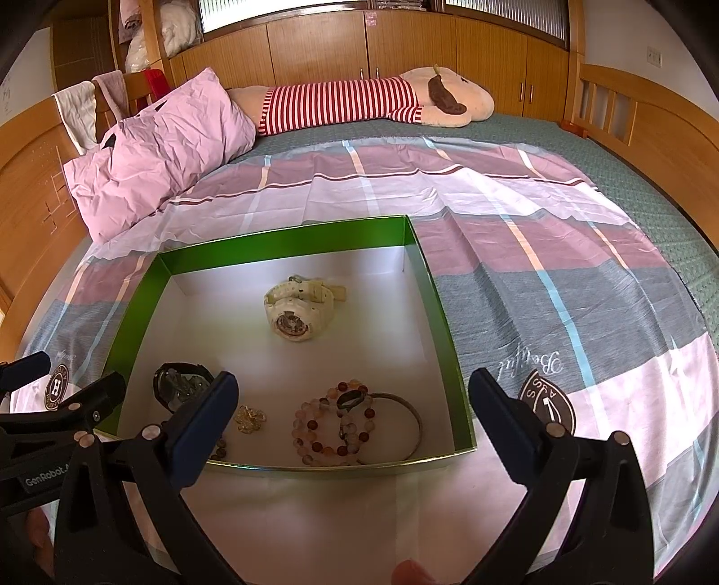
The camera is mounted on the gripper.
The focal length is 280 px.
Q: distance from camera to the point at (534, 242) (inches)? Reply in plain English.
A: Estimated at 12.6in.
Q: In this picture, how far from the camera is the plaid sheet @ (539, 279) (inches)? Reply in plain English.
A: Maybe 10.9in.
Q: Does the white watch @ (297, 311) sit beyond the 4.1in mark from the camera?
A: Yes.
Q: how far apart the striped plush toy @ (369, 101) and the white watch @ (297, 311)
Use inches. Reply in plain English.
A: About 33.2in, straight-line.
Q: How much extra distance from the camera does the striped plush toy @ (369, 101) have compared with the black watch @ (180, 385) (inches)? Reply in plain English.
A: About 21.5in further away.
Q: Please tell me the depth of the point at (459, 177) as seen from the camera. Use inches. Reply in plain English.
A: It's roughly 17.8in from the lens.
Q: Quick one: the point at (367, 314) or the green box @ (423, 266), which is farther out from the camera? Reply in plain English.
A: I'd go with the point at (367, 314).
